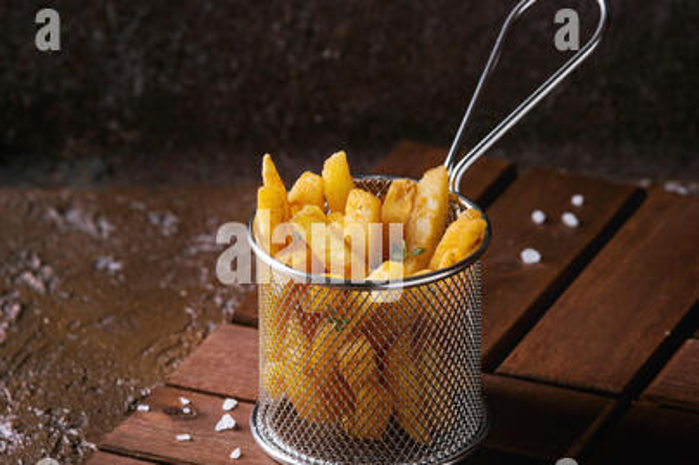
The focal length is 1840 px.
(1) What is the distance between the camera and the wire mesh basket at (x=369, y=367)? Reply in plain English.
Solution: Relative to the camera, the wire mesh basket at (x=369, y=367) sits at a depth of 70.3 centimeters.
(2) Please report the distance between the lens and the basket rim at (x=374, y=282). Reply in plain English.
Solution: The z-distance from the camera to the basket rim at (x=374, y=282) is 68.8 centimeters.
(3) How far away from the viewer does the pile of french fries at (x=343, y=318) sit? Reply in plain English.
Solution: In camera coordinates, the pile of french fries at (x=343, y=318) has a depth of 70.1 centimeters.
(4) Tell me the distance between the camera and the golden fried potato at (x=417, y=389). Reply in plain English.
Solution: The image puts the golden fried potato at (x=417, y=389) at a depth of 71.1 centimeters.
